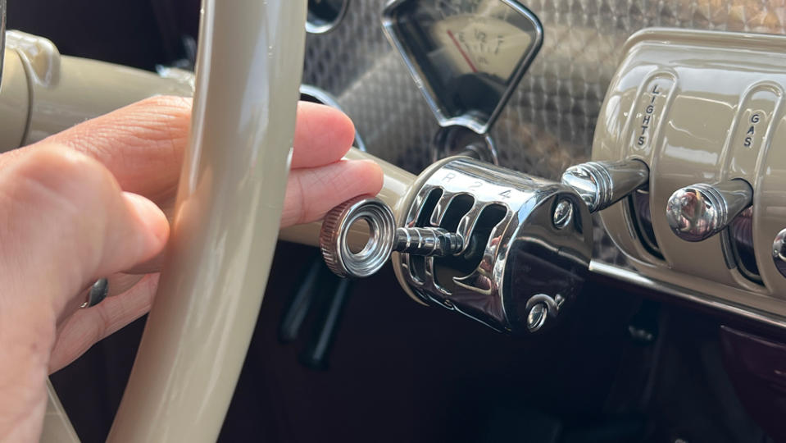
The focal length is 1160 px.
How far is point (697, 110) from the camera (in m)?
0.40
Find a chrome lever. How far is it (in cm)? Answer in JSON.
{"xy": [377, 238], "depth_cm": 34.3}
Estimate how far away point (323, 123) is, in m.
0.34
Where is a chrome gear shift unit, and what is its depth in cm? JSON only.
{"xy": [475, 243], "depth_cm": 38.4}
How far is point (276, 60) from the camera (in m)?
0.28
